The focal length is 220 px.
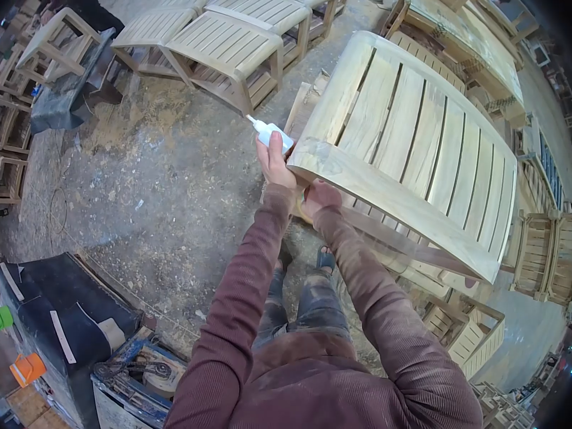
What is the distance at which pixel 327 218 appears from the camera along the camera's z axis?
0.427 metres

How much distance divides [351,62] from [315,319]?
1.756 ft

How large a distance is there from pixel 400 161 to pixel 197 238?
1.140 metres

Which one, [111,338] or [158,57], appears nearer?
[111,338]

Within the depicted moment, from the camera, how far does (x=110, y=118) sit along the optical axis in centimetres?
111.6

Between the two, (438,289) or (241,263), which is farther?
(438,289)

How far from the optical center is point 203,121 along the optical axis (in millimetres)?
1164

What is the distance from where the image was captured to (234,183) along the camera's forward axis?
1.171 m

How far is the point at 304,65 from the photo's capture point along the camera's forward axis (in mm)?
1202

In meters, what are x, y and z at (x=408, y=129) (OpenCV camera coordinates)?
(0.184, -0.125, 0.274)

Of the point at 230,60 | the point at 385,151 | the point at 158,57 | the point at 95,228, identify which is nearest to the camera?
the point at 385,151

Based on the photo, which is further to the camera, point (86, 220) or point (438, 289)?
point (86, 220)

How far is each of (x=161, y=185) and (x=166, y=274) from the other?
0.541 metres

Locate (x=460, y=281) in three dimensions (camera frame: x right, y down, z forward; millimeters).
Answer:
(827, 307, 759)

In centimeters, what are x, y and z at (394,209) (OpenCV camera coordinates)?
(14.7, -0.7, 27.2)

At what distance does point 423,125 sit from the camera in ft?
0.903

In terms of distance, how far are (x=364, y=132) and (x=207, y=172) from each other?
1.050 metres

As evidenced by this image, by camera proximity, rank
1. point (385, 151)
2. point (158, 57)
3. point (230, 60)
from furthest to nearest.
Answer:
point (158, 57), point (230, 60), point (385, 151)

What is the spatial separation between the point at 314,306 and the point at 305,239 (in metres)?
0.628

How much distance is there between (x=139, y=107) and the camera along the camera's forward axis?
3.668ft

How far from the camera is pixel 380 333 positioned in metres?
0.238

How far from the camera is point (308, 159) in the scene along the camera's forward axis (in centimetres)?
26.9

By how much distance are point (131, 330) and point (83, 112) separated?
4.682ft
